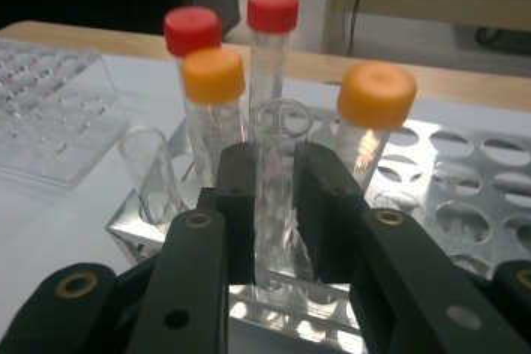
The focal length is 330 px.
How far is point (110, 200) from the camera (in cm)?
23.9
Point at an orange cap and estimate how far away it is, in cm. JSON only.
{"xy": [378, 87], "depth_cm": 9.3}
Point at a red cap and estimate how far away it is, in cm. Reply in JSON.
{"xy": [191, 21], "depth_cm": 12.0}
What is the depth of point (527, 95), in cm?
33.5
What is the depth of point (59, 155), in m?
0.233
